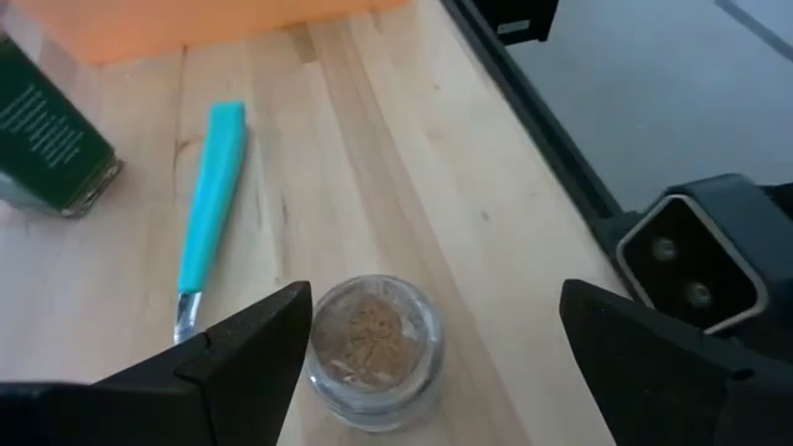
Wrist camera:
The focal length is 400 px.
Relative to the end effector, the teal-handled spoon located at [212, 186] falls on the left.
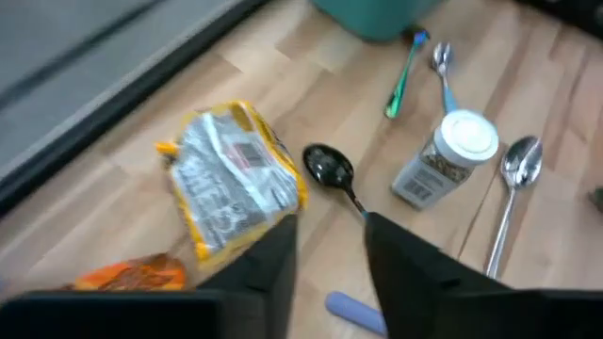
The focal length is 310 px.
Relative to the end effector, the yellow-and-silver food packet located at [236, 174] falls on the left.
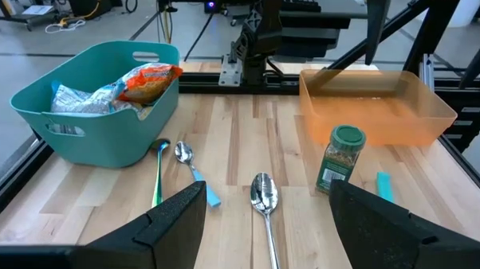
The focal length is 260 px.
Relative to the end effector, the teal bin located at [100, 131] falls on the left.
